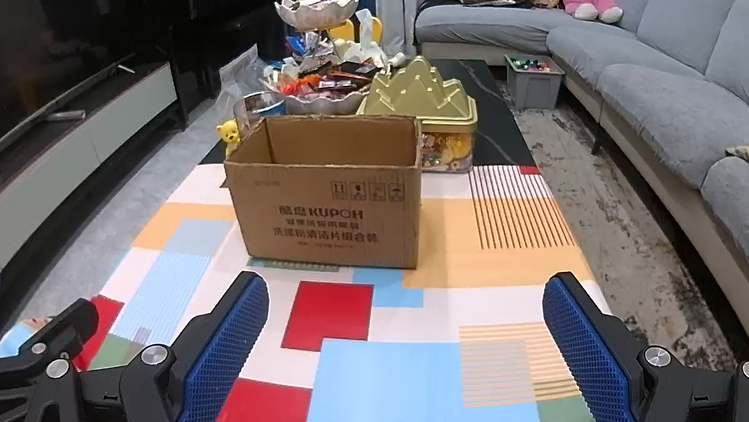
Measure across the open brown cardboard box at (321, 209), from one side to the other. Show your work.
True size ≈ 21.0 cm
Edge pixels: (321, 264), (323, 116)
Size in the image = √((323 − 321)² + (264 − 116)²) = 148 px
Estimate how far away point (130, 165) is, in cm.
156.0
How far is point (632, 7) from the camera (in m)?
1.96
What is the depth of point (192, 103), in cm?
205.8
